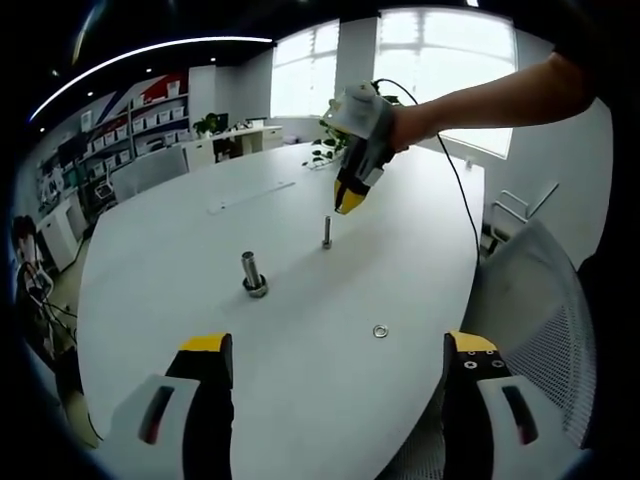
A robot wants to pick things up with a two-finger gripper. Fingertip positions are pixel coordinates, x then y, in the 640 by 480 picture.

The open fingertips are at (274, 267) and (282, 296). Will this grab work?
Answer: No

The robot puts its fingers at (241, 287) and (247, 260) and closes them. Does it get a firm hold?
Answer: Yes

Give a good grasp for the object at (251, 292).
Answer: [[230, 279], [273, 268]]

